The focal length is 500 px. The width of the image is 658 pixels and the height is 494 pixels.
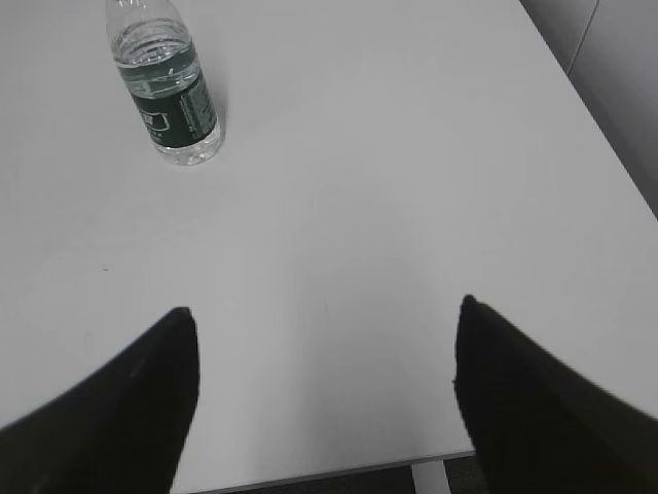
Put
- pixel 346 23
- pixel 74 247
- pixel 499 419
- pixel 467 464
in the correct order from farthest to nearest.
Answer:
pixel 346 23, pixel 74 247, pixel 467 464, pixel 499 419

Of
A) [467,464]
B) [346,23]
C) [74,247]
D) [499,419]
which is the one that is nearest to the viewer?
[499,419]

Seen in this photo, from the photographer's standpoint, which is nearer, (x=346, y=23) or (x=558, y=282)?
(x=558, y=282)

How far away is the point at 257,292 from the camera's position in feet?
1.225

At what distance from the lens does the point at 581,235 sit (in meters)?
0.393

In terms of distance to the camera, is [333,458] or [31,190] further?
[31,190]

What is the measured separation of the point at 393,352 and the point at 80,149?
0.334 meters

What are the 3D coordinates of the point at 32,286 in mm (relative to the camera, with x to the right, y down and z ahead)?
(-225, 44, 383)

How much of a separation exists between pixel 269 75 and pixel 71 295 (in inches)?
11.01

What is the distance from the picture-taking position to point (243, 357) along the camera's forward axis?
345 mm

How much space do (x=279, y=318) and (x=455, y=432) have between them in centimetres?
13.8

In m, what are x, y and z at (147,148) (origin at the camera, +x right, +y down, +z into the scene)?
(-0.167, -0.072, 0.462)

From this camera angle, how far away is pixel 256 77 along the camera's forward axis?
0.515m

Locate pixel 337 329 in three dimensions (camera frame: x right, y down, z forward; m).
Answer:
(0.005, 0.071, 0.355)

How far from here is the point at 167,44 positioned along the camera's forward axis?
36.2 cm

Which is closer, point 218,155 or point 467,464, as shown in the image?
point 467,464

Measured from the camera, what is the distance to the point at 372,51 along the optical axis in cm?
53.2

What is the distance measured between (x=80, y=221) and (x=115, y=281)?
0.071 m

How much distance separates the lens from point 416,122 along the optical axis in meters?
0.470

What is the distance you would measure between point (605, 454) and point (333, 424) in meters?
0.269

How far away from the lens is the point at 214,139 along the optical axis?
1.450 ft

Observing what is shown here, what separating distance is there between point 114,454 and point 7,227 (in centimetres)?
41.1

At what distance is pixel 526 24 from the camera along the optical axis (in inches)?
21.65
